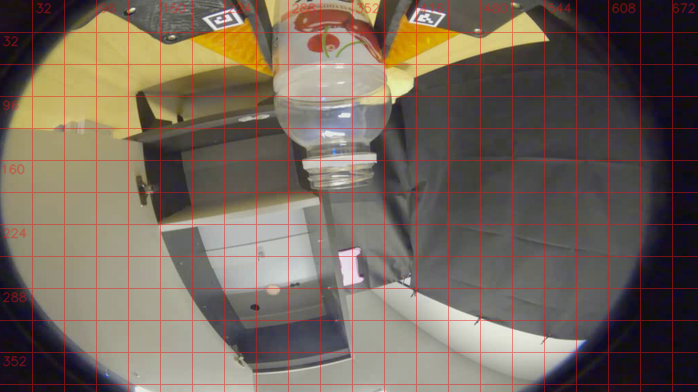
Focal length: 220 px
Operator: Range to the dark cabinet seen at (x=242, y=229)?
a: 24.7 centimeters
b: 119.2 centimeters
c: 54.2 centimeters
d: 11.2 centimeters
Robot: c
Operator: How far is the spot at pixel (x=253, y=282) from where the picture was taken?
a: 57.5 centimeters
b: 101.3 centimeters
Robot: a
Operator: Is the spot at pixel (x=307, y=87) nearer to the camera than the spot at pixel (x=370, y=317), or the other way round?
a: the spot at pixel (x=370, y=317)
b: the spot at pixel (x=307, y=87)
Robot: b
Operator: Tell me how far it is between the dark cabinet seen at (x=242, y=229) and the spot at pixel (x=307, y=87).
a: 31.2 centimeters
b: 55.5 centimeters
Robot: b
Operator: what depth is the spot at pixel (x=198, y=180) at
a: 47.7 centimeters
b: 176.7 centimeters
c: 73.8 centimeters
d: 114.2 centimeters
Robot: a
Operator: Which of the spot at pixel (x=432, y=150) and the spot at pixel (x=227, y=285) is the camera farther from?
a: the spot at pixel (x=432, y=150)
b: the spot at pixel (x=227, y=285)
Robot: a
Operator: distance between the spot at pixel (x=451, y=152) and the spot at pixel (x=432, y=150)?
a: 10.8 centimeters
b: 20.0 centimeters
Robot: a
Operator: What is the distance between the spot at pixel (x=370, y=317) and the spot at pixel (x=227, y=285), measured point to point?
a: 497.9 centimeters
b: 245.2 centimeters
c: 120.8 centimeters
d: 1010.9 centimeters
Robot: b
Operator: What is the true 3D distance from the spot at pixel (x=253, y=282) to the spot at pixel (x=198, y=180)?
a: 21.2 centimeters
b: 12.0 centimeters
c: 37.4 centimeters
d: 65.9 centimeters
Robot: c
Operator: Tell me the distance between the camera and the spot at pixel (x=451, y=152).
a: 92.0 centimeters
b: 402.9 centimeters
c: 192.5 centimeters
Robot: a
